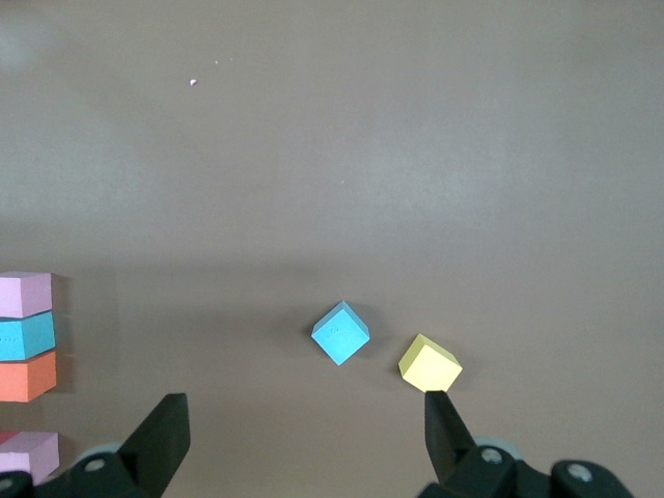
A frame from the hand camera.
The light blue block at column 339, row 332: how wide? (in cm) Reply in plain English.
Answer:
The span of the light blue block at column 339, row 332 from edge to edge is 6.8 cm.
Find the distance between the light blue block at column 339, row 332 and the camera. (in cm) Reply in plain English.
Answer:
In camera coordinates, the light blue block at column 339, row 332 has a depth of 57.0 cm.
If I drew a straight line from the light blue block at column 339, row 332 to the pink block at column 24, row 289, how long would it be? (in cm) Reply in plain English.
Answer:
As the crow flies, the light blue block at column 339, row 332 to the pink block at column 24, row 289 is 47.1 cm.
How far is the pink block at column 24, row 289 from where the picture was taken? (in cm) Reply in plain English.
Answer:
The depth at the pink block at column 24, row 289 is 58.9 cm.
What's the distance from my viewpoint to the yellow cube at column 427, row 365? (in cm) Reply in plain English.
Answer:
From the lens, the yellow cube at column 427, row 365 is about 56.7 cm away.
